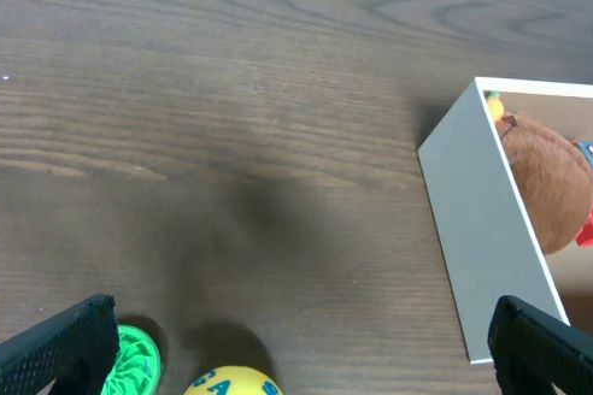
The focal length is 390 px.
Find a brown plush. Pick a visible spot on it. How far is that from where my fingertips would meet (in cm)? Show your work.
Where the fingertips would meet: at (294, 317), depth ≈ 9.5 cm
Brown plush: at (553, 172), depth ≈ 27.4 cm
Ahead = object depth - fingertip depth = 27.4 - 9.5 = 17.9 cm
Right of the fingertips ≈ 18.1 cm
Down from the fingertips ≈ -3.8 cm
Straight-line distance = √(ahead² + right² + down²) = √(17.9² + 18.1² + (-3.8)²) = 25.7 cm
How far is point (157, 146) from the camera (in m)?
0.328
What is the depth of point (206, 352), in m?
0.260
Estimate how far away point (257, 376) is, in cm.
21.8
